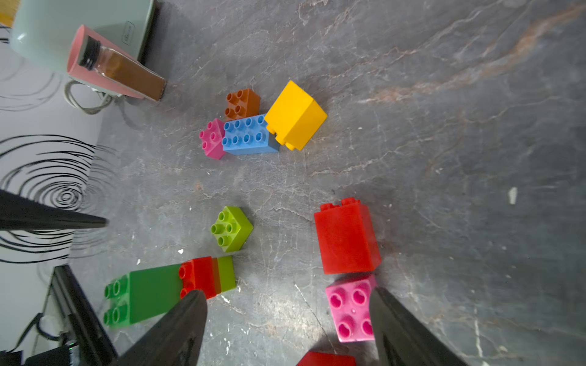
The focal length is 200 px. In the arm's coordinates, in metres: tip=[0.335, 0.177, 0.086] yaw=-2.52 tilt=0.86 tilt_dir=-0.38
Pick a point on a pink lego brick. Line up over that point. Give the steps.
Pink lego brick: pixel (349, 294)
Going straight down, the gripper lands at: (340, 273)
Gap right in the image ≈ 0.010 m
Gap up in the image ≈ -0.008 m
Image right, in the arm's axes = (cos(yaw), sin(yaw)) = (cos(-2.52), sin(-2.52)) = (-0.813, -0.582)
Image up, in the arm's axes = (-sin(yaw), cos(yaw)) = (0.582, -0.813)
Move = gap right * image right + gap up * image up = 0.010 * (-0.813, -0.582) + (-0.008) * (0.582, -0.813) = (-0.013, 0.001) m
Goal = tip + move = (0.335, 0.177) + (-0.013, 0.001) = (0.322, 0.178) m
Length of the move = sqrt((-0.013)^2 + 0.001^2) = 0.013 m
Lined up already (within 0.02 m)? 0.013 < 0.02, so yes
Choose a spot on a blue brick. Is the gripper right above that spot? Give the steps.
Blue brick: pixel (247, 138)
Going straight down, the gripper lands at: (340, 273)
Gap right in the image ≈ -0.083 m
Gap up in the image ≈ 0.116 m
Image right, in the arm's axes = (cos(yaw), sin(yaw)) = (cos(-2.52), sin(-2.52)) = (-0.813, -0.582)
Image up, in the arm's axes = (-sin(yaw), cos(yaw)) = (0.582, -0.813)
Move = gap right * image right + gap up * image up = -0.083 * (-0.813, -0.582) + 0.116 * (0.582, -0.813) = (0.135, -0.046) m
Goal = tip + move = (0.335, 0.177) + (0.135, -0.046) = (0.470, 0.131) m
Length of the move = sqrt(0.135^2 + (-0.046)^2) = 0.143 m
Lined up (within 0.02 m)? 0.143 >= 0.02, so no
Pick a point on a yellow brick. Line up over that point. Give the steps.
Yellow brick: pixel (296, 116)
Going straight down, the gripper lands at: (340, 273)
Gap right in the image ≈ -0.019 m
Gap up in the image ≈ 0.114 m
Image right, in the arm's axes = (cos(yaw), sin(yaw)) = (cos(-2.52), sin(-2.52)) = (-0.813, -0.582)
Image up, in the arm's axes = (-sin(yaw), cos(yaw)) = (0.582, -0.813)
Move = gap right * image right + gap up * image up = -0.019 * (-0.813, -0.582) + 0.114 * (0.582, -0.813) = (0.082, -0.082) m
Goal = tip + move = (0.335, 0.177) + (0.082, -0.082) = (0.417, 0.095) m
Length of the move = sqrt(0.082^2 + (-0.082)^2) = 0.116 m
Lined up already (within 0.02 m)? 0.116 >= 0.02, so no
